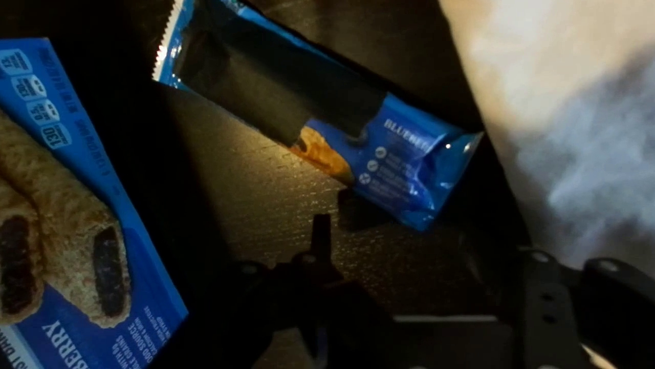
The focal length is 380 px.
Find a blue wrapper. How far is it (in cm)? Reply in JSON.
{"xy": [399, 158], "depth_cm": 14.4}
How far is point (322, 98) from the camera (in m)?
0.143
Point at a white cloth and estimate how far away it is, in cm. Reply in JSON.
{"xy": [558, 54], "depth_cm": 12.3}
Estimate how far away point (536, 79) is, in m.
0.127
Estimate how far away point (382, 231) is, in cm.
18.1
